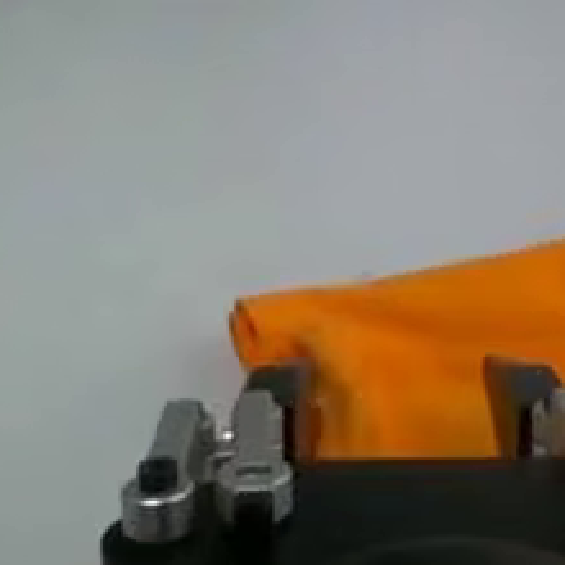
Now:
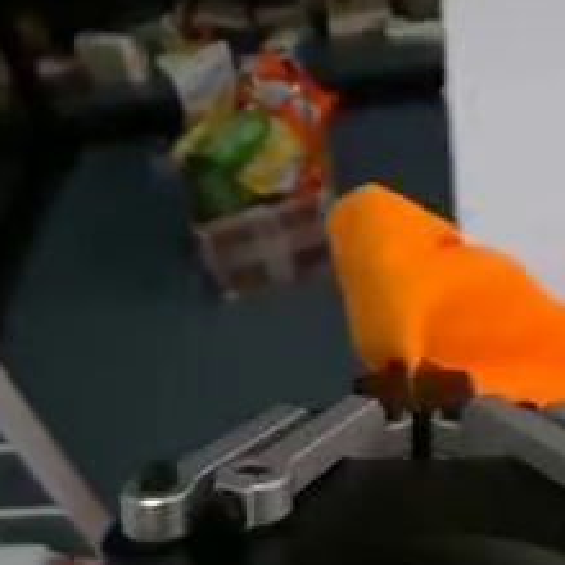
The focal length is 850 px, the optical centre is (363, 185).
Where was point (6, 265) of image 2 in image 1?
out of view
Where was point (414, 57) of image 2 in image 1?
hidden
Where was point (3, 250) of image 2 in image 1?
out of view
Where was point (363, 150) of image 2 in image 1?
out of view
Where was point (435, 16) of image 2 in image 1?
hidden
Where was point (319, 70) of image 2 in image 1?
out of view
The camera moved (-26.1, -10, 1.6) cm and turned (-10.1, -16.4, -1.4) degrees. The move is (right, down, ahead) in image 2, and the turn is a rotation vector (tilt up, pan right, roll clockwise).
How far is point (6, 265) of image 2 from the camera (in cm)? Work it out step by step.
In image 1: out of view, so can't triangulate
Depth by eye ≈ 168.1 cm
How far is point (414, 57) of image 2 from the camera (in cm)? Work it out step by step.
In image 1: hidden, so can't triangulate
Depth by eye ≈ 180.1 cm
